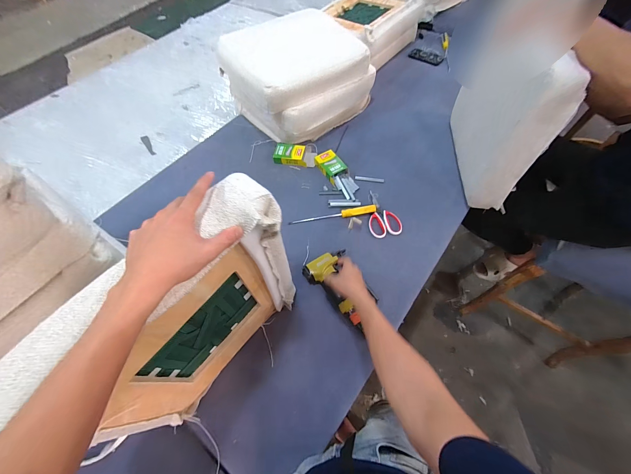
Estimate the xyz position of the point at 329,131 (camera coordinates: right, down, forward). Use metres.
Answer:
(0.058, -0.422, 1.080)

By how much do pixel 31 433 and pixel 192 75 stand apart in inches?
71.36

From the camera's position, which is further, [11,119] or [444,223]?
[11,119]

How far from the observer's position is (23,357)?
27.6cm

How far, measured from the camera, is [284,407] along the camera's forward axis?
622 millimetres

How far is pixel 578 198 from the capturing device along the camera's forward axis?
2.935 ft

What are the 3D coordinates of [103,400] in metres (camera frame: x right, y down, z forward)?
(-0.208, 0.160, 0.263)

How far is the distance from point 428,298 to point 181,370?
1.273 meters

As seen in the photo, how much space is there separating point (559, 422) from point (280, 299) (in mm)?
1488

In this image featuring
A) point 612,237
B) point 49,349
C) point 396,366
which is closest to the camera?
point 49,349

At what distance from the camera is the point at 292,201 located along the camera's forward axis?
0.910 m

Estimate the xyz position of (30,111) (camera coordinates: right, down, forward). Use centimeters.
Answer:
(-150.4, -66.1, 141.9)

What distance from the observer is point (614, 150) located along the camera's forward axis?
779 millimetres

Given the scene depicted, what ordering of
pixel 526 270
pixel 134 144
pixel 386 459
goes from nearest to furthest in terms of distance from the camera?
pixel 386 459
pixel 526 270
pixel 134 144

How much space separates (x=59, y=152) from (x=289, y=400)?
147.2 cm

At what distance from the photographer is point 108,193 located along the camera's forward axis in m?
1.123

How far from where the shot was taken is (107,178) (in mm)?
1170

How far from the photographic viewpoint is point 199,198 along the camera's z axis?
0.345 metres

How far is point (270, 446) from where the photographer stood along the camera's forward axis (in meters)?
0.585

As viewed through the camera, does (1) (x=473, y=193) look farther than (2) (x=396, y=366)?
Yes

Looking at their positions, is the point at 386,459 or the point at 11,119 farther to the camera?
the point at 11,119

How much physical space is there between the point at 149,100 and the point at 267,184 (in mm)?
1055

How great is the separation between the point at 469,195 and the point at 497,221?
1.294ft
